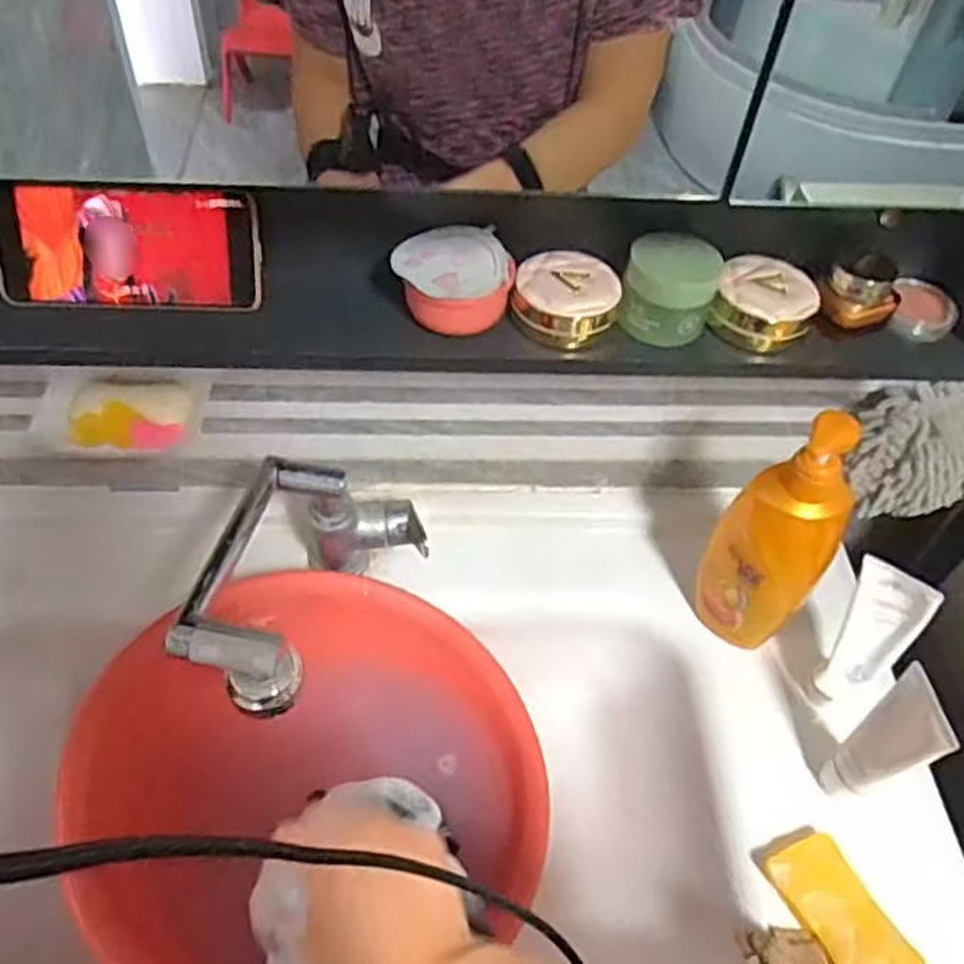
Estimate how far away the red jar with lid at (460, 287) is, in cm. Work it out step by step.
Endpoints: (391, 270), (516, 270)
Actual span ≈ 8.4 cm
Span in pixels = 516 − 391 = 125 px
Focal length ≈ 810 px
Depth = focal length × actual span / span in pixels = 810 × 8.4 / 125 = 54.4 cm
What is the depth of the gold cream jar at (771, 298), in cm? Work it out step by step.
Endpoints: (720, 279), (819, 311)
Actual span ≈ 7.3 cm
Span in pixels = √((819 − 720)² + (311 − 279)²) = 104 px
Depth = focal length × actual span / span in pixels = 810 × 7.3 / 104 = 56.9 cm
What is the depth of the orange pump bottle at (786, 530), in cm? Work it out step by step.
Endpoints: (854, 419), (714, 635)
Actual span ≈ 20.7 cm
Span in pixels = √((854 − 714)² + (635 − 419)²) = 257 px
Depth = focal length × actual span / span in pixels = 810 × 20.7 / 257 = 65.2 cm
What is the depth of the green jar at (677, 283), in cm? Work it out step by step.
Endpoints: (670, 232), (670, 348)
Actual span ≈ 7.9 cm
Span in pixels = 348 − 232 = 116 px
Depth = focal length × actual span / span in pixels = 810 × 7.9 / 116 = 55.2 cm
